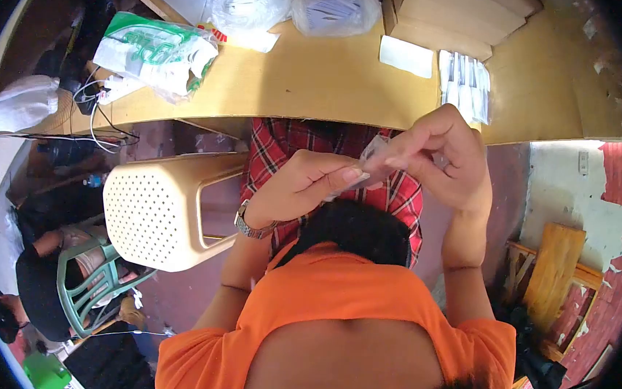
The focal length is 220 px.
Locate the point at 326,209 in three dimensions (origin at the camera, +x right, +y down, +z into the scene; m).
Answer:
(0.031, 0.031, 0.456)

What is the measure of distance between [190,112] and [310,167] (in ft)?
1.290

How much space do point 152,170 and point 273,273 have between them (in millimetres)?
380

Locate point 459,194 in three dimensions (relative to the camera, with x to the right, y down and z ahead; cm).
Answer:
(11.7, 0.1, 14.8)

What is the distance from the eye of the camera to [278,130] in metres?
0.536

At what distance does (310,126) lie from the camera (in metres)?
0.610

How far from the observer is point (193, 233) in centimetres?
45.7

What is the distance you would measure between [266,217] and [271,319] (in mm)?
109

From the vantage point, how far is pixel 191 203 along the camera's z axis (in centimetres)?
44.4

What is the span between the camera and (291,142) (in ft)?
1.841

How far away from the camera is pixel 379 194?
0.454m

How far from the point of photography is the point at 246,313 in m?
0.208

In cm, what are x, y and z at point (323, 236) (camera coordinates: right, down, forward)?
(2.5, 8.2, 43.1)

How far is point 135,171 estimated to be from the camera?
1.360ft

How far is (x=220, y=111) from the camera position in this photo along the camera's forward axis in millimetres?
437
